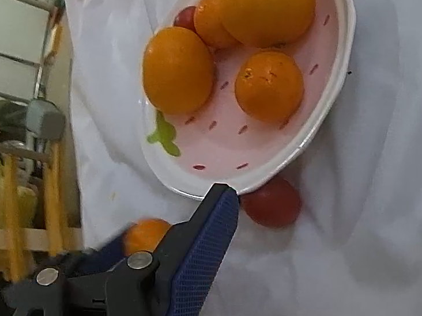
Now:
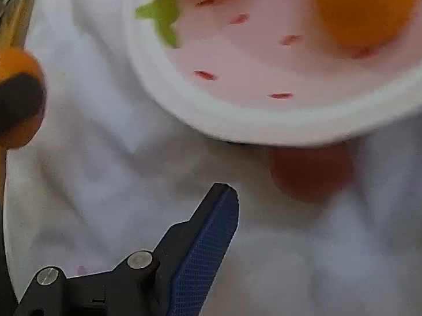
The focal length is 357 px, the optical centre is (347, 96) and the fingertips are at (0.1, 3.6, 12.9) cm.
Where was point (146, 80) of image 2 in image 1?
[164, 181]
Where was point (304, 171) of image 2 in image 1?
[270, 208]
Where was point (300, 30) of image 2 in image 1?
[247, 121]
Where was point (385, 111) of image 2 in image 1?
[290, 153]
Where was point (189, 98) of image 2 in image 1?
[193, 184]
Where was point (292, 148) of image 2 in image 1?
[250, 193]
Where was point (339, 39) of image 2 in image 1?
[265, 121]
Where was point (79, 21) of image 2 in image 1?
[113, 154]
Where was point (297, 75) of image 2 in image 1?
[250, 150]
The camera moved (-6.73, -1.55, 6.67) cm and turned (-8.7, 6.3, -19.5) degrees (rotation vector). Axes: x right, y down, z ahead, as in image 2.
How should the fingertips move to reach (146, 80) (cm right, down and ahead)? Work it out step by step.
Match in image 1: (164, 181)
Lens distortion: too large to triangulate
Depth ~ 13.6 cm
Right of the camera ~ -8.7 cm
Down from the camera ~ -0.7 cm
From the fingertips = (right, down, depth) - fingertips = (-8.7, -0.7, 13.6) - (0.1, 3.6, 12.9) = (-8.8, -4.3, 0.7) cm
Between the fingers? no
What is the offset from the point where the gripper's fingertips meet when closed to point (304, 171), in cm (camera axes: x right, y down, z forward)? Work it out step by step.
Match in image 1: (270, 208)
Lens distortion: too large to triangulate
Depth ~ 12.8 cm
Right of the camera = (x - centre x) * depth / focal length = (304 - 347) * 12.8 / 357 = -1.5 cm
Down from the camera = (y - centre y) * depth / focal length = (171 - 96) * 12.8 / 357 = 2.7 cm
From the fingertips = (right, down, depth) - fingertips = (-1.5, 2.7, 12.8) - (0.1, 3.6, 12.9) = (-1.6, -0.9, -0.1) cm
Between the fingers? yes
